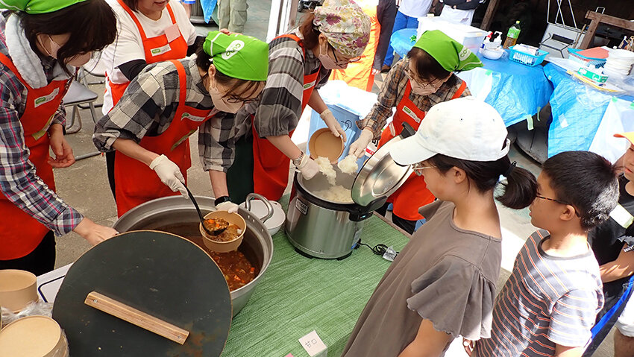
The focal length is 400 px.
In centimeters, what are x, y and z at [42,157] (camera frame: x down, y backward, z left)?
(-8, -160, 110)

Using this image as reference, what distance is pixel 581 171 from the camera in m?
1.38

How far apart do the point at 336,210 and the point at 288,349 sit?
525 mm

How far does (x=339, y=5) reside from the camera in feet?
5.78

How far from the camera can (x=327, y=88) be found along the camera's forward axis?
11.6 ft

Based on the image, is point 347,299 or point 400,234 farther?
point 400,234

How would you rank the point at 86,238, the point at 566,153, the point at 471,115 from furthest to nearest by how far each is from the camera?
the point at 566,153 > the point at 86,238 > the point at 471,115

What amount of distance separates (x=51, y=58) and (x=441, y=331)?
143 cm

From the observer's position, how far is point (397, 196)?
237 cm

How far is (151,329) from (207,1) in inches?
269

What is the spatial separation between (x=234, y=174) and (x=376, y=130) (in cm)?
91

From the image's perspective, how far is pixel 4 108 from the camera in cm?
116

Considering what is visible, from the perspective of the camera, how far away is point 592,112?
377cm

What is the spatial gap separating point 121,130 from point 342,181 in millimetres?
987

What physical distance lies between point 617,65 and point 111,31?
453 centimetres

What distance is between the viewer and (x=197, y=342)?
0.93 meters

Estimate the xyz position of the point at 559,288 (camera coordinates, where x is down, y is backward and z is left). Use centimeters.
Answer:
(38, -138, -83)

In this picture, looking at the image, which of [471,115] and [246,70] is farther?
[246,70]

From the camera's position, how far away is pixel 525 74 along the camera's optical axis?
407 centimetres

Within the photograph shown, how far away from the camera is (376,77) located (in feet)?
21.5

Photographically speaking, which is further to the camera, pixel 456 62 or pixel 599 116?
pixel 599 116

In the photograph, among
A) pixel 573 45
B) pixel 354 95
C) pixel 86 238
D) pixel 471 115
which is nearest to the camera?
pixel 471 115

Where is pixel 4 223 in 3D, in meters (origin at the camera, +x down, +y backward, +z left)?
(0.16, -1.44, 1.12)
